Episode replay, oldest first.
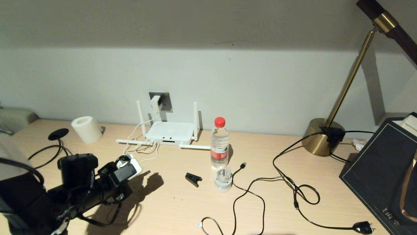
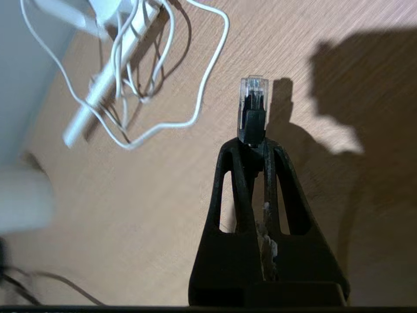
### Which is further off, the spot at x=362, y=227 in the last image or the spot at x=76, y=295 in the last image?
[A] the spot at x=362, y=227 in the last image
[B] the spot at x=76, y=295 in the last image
[B] the spot at x=76, y=295 in the last image

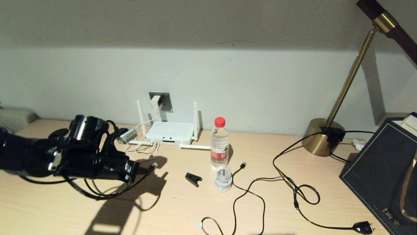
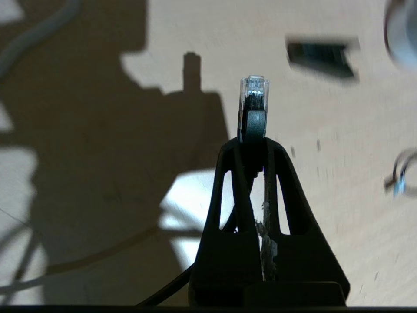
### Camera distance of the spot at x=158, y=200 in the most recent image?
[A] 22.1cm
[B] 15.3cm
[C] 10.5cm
[A] 22.1cm

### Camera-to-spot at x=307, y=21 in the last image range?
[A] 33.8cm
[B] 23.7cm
[B] 23.7cm

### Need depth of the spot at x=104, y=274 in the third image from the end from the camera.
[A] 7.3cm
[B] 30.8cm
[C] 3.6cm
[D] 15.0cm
[B] 30.8cm

